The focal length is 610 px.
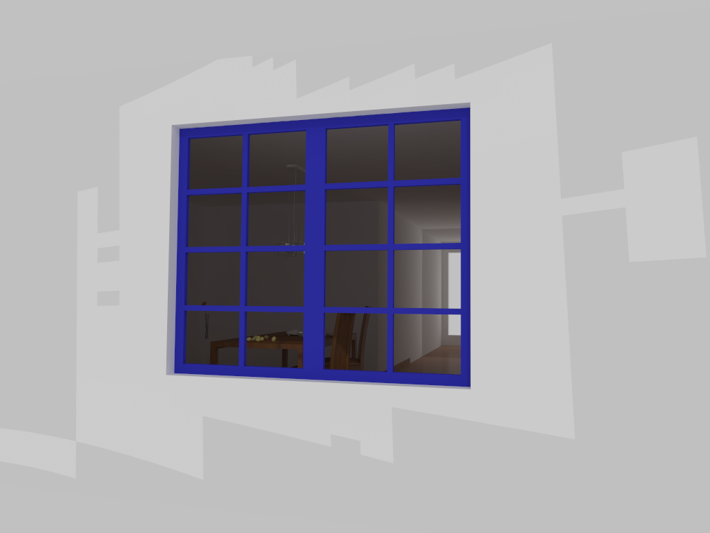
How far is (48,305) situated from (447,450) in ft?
8.21

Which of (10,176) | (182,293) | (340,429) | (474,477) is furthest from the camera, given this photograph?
(10,176)

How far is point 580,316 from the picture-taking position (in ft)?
9.53

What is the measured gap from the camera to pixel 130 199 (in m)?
3.60

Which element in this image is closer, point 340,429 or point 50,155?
point 340,429

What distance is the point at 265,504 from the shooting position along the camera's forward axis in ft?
10.8

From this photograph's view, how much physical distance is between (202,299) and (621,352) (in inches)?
285

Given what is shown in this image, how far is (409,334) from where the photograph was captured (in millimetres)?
10759

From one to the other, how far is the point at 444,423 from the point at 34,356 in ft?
8.16

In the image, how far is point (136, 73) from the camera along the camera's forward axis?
11.9 ft

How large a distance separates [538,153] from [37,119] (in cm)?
299

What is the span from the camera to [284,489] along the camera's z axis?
3.25 metres

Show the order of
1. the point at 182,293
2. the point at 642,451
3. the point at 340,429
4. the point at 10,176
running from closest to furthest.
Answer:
the point at 642,451 → the point at 340,429 → the point at 182,293 → the point at 10,176

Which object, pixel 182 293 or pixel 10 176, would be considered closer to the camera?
pixel 182 293

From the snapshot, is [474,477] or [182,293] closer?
[474,477]

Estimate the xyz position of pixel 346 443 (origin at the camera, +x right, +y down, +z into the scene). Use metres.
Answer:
(-0.04, 0.91, 3.18)

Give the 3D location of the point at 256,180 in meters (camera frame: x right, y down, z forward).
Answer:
(-1.15, -1.00, 7.16)

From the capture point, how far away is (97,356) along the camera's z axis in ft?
11.8

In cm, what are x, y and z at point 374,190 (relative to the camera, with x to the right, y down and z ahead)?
(24, -96, 775)

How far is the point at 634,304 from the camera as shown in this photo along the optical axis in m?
2.84

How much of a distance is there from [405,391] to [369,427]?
0.27 metres

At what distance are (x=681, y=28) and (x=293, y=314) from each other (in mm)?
6685

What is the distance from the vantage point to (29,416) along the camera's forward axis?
3713 millimetres
